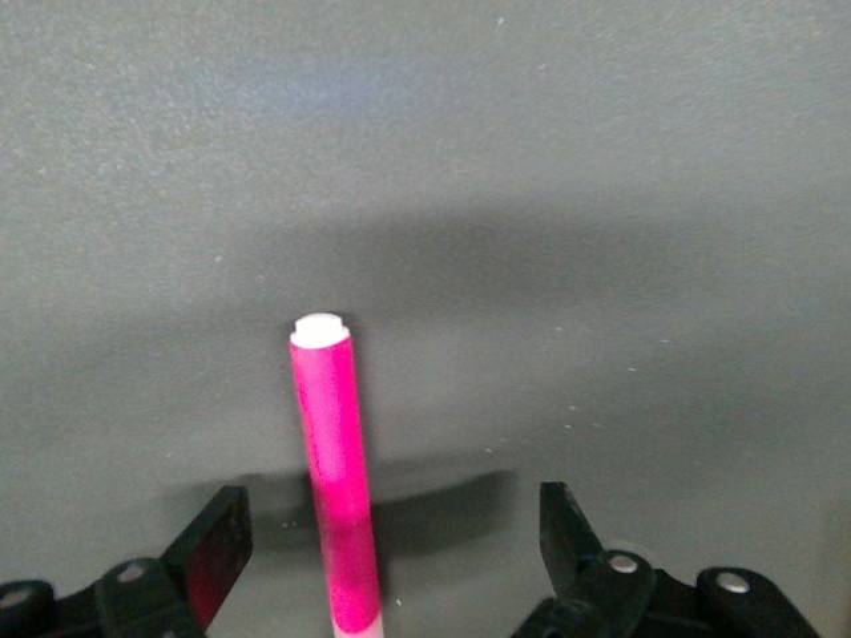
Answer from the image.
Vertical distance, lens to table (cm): 13.6
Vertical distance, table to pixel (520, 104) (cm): 0.0
